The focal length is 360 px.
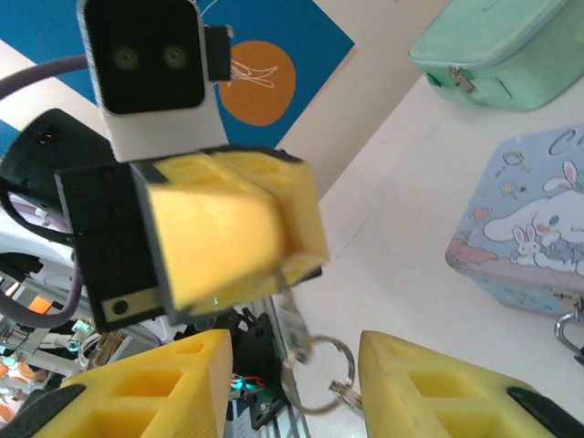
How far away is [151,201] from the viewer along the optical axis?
93mm

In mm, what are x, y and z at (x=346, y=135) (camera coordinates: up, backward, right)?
(180, -783, 125)

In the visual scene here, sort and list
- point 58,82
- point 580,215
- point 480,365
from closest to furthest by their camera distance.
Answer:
point 580,215
point 480,365
point 58,82

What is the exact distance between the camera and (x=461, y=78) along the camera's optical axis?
17.31 inches

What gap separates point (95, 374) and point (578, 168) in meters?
0.299

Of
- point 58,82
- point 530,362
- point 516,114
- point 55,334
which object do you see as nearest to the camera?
point 530,362

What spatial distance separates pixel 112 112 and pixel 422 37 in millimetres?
563

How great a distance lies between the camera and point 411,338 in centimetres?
36.5

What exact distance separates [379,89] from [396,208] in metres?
0.360

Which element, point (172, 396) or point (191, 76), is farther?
point (191, 76)

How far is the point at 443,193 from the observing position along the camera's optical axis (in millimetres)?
454

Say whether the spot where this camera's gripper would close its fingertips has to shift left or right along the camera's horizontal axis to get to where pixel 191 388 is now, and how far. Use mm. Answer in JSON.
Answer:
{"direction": "left", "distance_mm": 19}

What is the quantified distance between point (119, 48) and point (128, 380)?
0.391ft

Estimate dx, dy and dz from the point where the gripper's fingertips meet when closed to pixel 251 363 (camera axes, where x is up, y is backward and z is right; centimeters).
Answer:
(-18.0, -42.8, -5.7)

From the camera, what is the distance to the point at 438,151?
51.5cm

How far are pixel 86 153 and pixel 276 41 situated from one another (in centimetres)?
58.8

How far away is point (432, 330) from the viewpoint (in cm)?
35.1

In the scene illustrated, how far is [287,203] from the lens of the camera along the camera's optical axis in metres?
0.083

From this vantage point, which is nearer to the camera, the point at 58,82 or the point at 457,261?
the point at 457,261

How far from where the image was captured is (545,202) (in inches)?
9.75

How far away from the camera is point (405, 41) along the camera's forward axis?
74.0 centimetres

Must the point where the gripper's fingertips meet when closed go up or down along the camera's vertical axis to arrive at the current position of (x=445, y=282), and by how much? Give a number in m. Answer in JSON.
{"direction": "down", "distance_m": 0.034}

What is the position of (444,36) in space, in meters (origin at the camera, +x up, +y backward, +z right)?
(0.258, -0.504, 0.222)

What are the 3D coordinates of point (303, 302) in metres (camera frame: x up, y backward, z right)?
(-0.136, -0.574, 0.023)

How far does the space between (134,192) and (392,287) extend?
14.05 inches

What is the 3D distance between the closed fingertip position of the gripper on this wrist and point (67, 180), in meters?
0.103

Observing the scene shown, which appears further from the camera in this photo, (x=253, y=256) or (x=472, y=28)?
(x=472, y=28)
